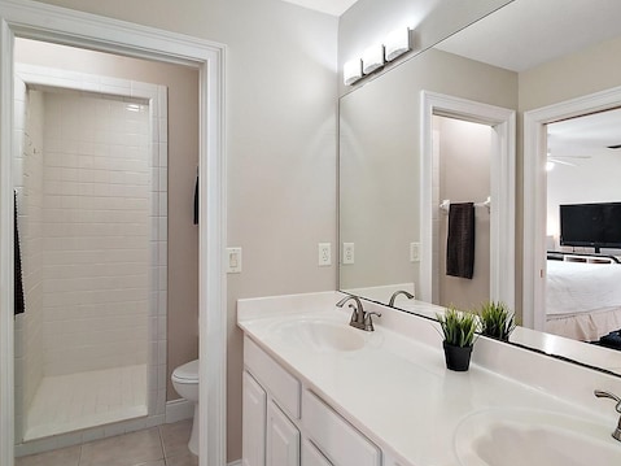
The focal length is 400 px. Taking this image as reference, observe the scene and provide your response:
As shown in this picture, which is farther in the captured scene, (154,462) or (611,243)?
(154,462)

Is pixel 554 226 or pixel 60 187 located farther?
pixel 60 187

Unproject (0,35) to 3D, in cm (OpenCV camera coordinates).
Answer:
(-115, -73, 159)

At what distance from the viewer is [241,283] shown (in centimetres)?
197

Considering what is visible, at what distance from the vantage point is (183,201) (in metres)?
2.71

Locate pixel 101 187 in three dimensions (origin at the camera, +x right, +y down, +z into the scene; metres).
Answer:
(-1.67, -0.37, 3.37)

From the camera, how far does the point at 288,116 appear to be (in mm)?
2063

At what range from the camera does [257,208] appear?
1.99m

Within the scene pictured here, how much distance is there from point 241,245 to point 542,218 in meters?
1.31

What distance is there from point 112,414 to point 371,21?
277 centimetres

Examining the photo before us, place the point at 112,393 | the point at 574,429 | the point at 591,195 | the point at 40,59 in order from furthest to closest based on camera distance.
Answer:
the point at 112,393, the point at 40,59, the point at 591,195, the point at 574,429

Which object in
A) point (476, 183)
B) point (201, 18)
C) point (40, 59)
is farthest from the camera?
point (40, 59)

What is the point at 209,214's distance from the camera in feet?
6.19

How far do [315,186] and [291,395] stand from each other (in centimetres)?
111

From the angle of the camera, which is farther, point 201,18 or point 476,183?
point 201,18

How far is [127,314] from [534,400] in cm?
324

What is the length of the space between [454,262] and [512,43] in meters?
0.80

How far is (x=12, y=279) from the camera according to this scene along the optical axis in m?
1.65

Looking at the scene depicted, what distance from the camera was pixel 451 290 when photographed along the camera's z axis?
153cm

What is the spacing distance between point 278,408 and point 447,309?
74 cm

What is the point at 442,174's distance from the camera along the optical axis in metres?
1.60

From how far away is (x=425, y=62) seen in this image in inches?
63.6

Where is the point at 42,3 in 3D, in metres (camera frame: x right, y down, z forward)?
(-1.03, -0.89, 1.64)
